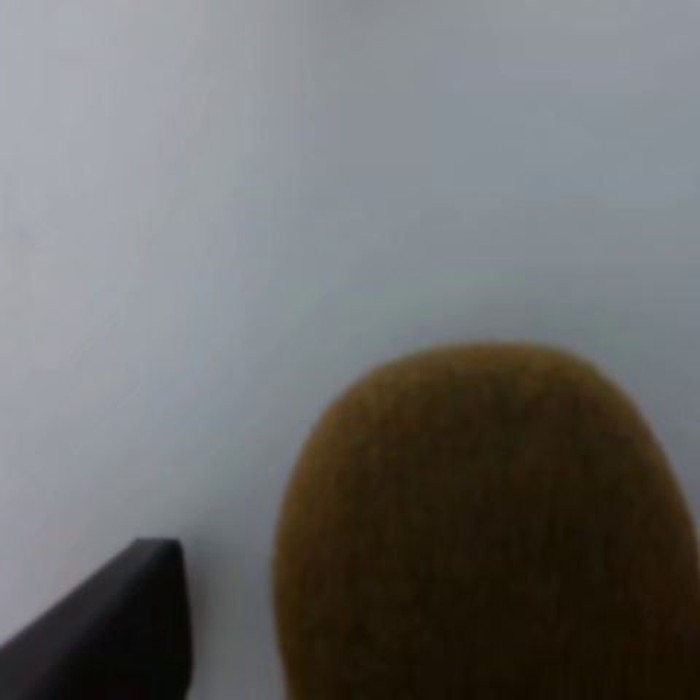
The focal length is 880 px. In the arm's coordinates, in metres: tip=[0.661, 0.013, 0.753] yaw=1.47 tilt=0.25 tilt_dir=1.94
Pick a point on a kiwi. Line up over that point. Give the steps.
Kiwi: pixel (476, 498)
Spot straight below the gripper: (465, 581)
Error right in the image ≈ -0.002 m
Error up in the image ≈ 0.019 m
Image right, in the arm's axes = (cos(yaw), sin(yaw)) = (cos(1.47), sin(1.47)) = (0.101, 0.995)
Image up, in the arm's axes = (-sin(yaw), cos(yaw)) = (-0.995, 0.101)
Move = error right × image right + error up × image up = -0.002 × (0.101, 0.995) + 0.019 × (-0.995, 0.101) = (-0.019, 0.000) m
Goal = tip + move = (0.661, 0.013) + (-0.019, 0.000) = (0.642, 0.013) m
Distance to move = √((-0.019)² + 0.000²) = 0.019 m
Lined up before the move (within 0.02 m)? 0.019 < 0.02, so yes
